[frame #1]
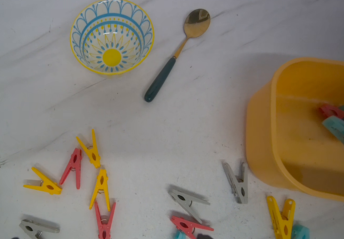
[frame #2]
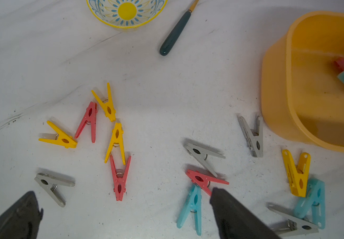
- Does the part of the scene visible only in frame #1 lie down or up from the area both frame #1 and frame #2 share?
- Up
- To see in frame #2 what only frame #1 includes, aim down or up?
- Up
